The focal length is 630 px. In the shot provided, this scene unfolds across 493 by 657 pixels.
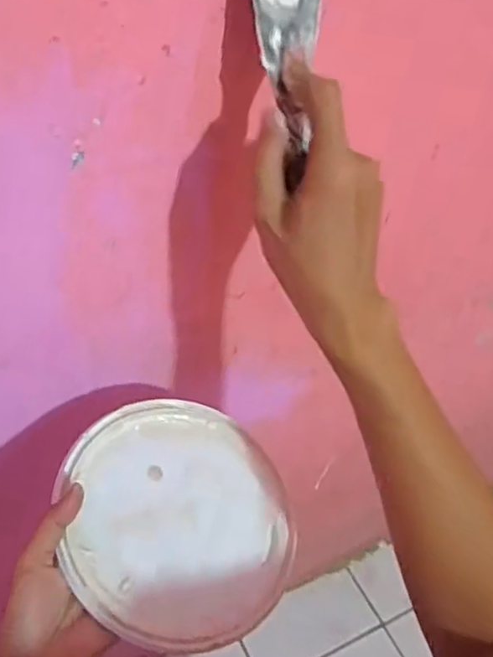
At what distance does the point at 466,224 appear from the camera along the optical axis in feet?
2.13

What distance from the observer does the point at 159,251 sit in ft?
1.51

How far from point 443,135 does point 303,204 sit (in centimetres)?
25.5

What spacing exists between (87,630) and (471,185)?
49.6cm

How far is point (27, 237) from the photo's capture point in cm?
38.9

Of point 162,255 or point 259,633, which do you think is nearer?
point 162,255

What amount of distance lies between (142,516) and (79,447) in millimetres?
69

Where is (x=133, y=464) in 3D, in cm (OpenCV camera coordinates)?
(-8.8, 10.4, 47.7)

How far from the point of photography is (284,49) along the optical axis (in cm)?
34.3

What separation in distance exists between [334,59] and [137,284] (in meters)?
0.20

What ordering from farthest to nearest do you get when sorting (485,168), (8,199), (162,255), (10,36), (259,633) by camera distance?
(259,633) > (485,168) > (162,255) > (8,199) > (10,36)

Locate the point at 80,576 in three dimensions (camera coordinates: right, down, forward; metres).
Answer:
(-0.113, 0.166, 0.415)

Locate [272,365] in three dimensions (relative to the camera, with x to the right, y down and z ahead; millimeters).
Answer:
(24, 38, 666)

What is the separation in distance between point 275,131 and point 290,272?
7.7cm

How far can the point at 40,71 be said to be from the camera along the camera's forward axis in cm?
31.9

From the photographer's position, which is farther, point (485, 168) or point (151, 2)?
point (485, 168)

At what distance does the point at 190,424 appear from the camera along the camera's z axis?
0.51 m

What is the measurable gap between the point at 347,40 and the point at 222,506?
13.22 inches

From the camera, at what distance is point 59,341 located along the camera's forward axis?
18.51 inches

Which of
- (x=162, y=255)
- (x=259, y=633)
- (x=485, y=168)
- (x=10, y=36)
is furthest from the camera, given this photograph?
(x=259, y=633)

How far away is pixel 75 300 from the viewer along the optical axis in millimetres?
449

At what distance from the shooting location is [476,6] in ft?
1.47
